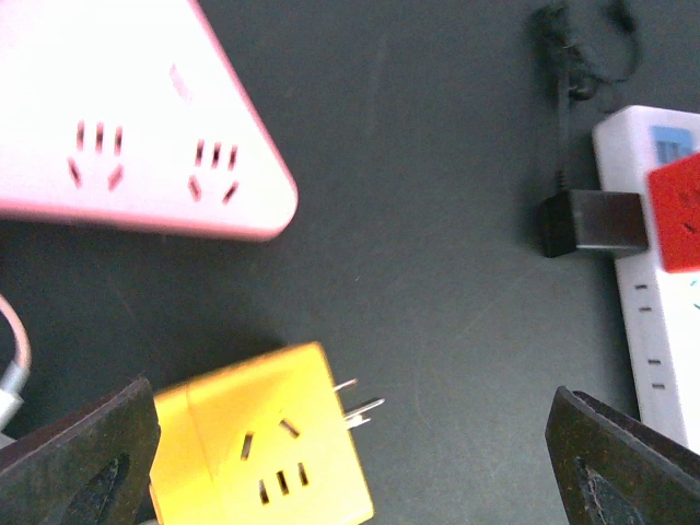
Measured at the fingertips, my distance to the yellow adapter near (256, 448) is 49 millimetres.
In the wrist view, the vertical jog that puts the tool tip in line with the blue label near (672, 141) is 29 millimetres up.
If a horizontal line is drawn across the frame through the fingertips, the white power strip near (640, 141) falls above it.
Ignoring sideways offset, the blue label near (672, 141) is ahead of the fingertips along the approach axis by 190 millimetres.
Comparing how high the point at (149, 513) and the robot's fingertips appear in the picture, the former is lower.
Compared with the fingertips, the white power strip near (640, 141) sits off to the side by 166 millimetres to the right.
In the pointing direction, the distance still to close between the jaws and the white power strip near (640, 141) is 186 millimetres.
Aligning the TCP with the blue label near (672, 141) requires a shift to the right.
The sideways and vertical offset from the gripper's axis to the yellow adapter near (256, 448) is 29 millimetres to the left and 34 millimetres down.
